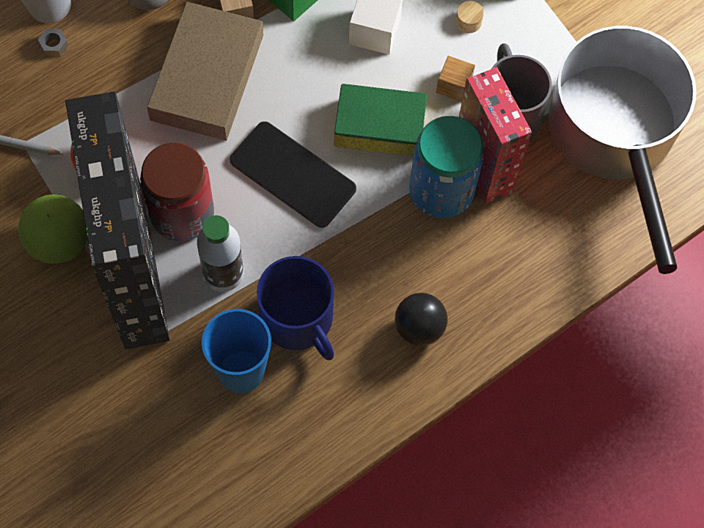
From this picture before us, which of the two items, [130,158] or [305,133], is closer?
[130,158]

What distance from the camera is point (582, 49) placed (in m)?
1.817

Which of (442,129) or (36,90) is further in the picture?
(36,90)

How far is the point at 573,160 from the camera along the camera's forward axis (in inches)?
71.75

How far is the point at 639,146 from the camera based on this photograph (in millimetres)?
1738

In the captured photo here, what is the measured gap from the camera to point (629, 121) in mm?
1852

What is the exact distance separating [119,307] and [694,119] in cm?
78.6

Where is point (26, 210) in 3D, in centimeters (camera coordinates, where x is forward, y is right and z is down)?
(172.0, -38.9, -6.4)

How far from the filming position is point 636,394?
7.720 feet

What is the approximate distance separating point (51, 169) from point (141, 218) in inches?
11.39

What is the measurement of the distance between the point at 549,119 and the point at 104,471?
710 mm

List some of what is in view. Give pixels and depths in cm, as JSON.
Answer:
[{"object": "jar", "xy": [446, 166], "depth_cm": 168.1}]

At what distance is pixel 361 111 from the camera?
1806 mm

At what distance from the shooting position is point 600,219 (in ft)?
5.928

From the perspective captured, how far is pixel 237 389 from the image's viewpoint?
1690mm

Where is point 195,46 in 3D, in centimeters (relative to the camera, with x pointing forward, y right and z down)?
(183.8, -20.0, -27.8)

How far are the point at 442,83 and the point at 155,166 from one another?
15.62 inches
